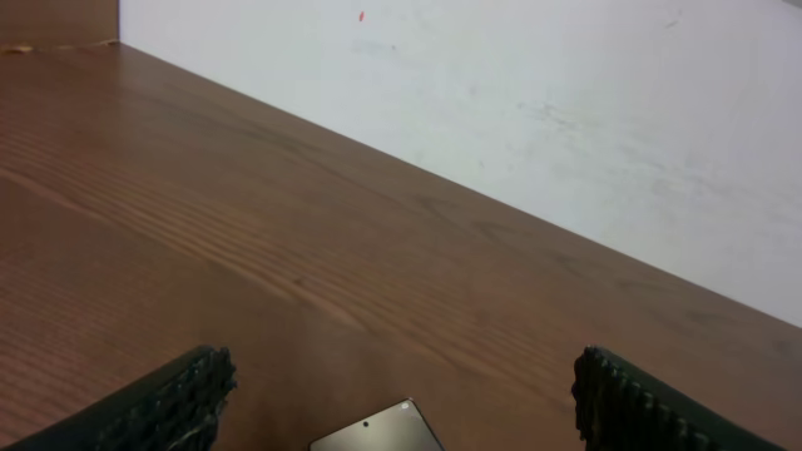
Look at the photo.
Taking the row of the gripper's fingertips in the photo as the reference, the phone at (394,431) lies below it.
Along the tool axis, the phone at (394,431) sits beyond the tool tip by 98 mm.
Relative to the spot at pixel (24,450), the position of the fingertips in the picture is higher.
